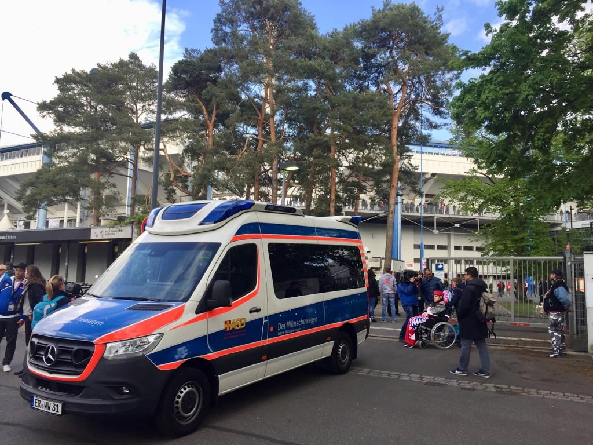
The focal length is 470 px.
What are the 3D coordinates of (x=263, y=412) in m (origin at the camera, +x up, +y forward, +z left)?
(-2.33, 5.73, 0.40)

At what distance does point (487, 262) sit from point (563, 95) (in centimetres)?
570

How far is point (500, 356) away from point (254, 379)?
6.25 meters

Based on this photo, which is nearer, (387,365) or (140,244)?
(140,244)

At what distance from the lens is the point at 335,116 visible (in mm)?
24828

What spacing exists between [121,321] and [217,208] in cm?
186

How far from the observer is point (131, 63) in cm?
3145

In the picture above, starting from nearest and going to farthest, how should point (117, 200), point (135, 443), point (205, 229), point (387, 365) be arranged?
point (135, 443) < point (205, 229) < point (387, 365) < point (117, 200)

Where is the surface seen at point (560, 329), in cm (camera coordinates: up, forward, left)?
(-220, 958, -542)

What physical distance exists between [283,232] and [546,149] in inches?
317

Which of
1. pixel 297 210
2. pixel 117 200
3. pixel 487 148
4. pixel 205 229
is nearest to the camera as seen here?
pixel 205 229

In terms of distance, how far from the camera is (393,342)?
11336 mm

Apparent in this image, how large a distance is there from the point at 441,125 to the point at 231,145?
12.4m

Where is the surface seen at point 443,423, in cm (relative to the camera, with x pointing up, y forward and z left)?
(-234, 542, -170)

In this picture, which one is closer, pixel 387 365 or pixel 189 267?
pixel 189 267

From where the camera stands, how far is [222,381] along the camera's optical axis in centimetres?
530

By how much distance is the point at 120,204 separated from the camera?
51188mm

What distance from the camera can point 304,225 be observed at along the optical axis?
23.7 ft

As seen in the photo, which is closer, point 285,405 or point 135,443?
point 135,443

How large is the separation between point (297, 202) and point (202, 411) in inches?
1450

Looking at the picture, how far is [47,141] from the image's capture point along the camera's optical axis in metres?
30.6

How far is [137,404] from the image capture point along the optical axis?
444 cm

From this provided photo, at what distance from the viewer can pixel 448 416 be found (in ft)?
18.7
